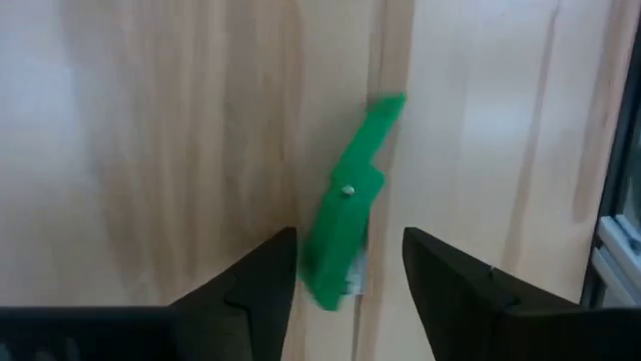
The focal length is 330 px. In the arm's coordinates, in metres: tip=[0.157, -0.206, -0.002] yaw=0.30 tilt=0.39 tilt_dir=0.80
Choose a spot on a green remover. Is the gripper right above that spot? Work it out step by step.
Green remover: at (346, 205)
Where the gripper would land: (352, 240)
Gap right in the image ~ -0.003 m
Gap up in the image ~ 0.013 m
Image right, in the arm's axes = (cos(yaw), sin(yaw)) = (cos(0.30), sin(0.30)) = (0.955, 0.296)
Image up, in the arm's axes = (-sin(yaw), cos(yaw)) = (-0.296, 0.955)
Move = gap right * image right + gap up * image up = -0.003 * (0.955, 0.296) + 0.013 * (-0.296, 0.955) = (-0.007, 0.012) m
New position = tip + move = (0.157, -0.206) + (-0.007, 0.012) = (0.150, -0.194) m
Distance to move = sqrt((-0.007)**2 + 0.012**2) = 0.014 m
Lined up (within 0.02 m)? 0.014 < 0.02, so yes
